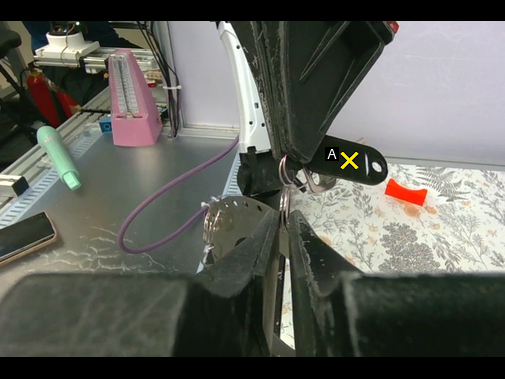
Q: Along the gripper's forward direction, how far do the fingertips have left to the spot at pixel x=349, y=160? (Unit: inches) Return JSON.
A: {"result_in": 1.2}
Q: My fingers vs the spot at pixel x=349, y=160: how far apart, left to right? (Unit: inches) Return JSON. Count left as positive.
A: {"left_in": -1.3}
